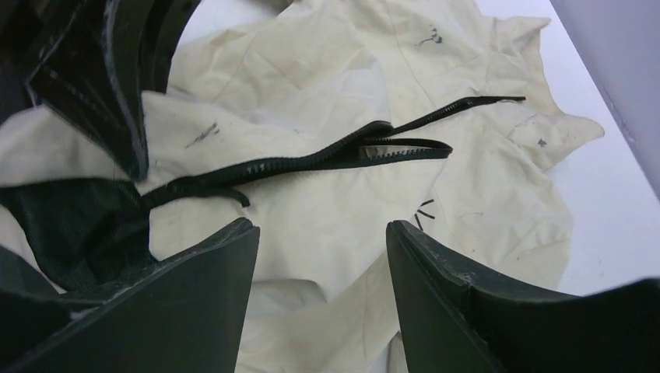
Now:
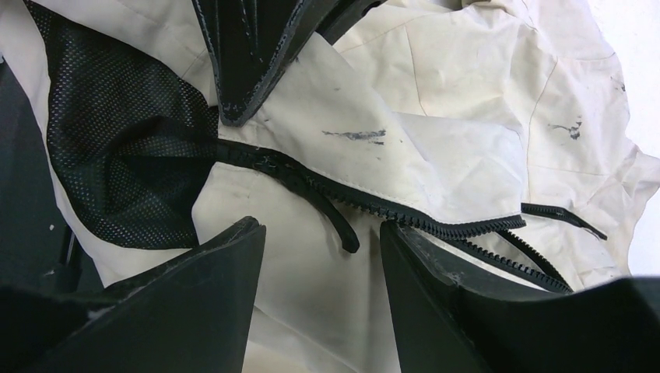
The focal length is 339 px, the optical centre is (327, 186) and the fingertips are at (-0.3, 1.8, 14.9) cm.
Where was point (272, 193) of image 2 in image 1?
[193, 205]
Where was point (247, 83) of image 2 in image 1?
[129, 148]
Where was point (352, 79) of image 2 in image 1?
[178, 104]
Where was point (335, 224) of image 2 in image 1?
[237, 198]
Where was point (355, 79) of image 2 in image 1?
[180, 103]
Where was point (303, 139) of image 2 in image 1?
[179, 159]
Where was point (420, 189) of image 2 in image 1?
[267, 144]
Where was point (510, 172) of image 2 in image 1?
[361, 97]
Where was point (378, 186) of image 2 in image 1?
[232, 158]
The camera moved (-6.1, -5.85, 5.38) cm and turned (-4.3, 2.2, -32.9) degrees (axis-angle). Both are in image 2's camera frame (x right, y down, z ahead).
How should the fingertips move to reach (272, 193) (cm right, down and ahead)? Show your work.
Match in image 1: (193, 205)
Lens distortion: small
Corrected for the turn = (193, 205) rotated by (4.3, -2.2, 32.9) degrees = (196, 100)
Disparity in y = 100 - 193 = -93 px
Pixels from centre = 100 - 186 = -86 px
Depth = (focal length × move down - pixels from centre × move ahead) / disparity = (339 × (-5.85) - (-86) × 5.38) / (-93) = (-1983.15 - (-462.68)) / (-93) = -1520.47 / (-93) = 16.3 cm
Right of the camera = (x - centre x) × depth / focal length = (272 - 327) × 16.3 / 339 = -2.6 cm
Down from the camera = (y - centre y) × depth / focal length = (193 - 186) × 16.3 / 339 = 0.3 cm
Offset = (right, down, depth) - fingertips = (-2.6, 0.3, 16.3) - (-0.3, 1.8, 14.9) = (-2.3, -1.5, 1.4) cm
Between the fingers? no
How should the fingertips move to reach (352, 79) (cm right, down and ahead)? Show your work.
Match in image 1: (178, 104)
Lens distortion: small
Corrected for the turn = (178, 104) rotated by (4.3, -2.2, 32.9) degrees = (238, 1)
Disparity in x = 238 - 352 = -114 px
Pixels from centre = 238 - 327 = -89 px
Depth = (focal length × move right - pixels from centre × move ahead) / disparity = (339 × (-6.1) - (-89) × 5.38) / (-114) = (-2067.9 - (-478.82)) / (-114) = -1589.08 / (-114) = 13.9 cm
Right of the camera = (x - centre x) × depth / focal length = (352 - 327) × 13.9 / 339 = 1.0 cm
Down from the camera = (y - centre y) × depth / focal length = (79 - 186) × 13.9 / 339 = -4.4 cm
Offset = (right, down, depth) - fingertips = (1.0, -4.4, 13.9) - (-0.3, 1.8, 14.9) = (1.3, -6.2, -1.0) cm
Between the fingers? no
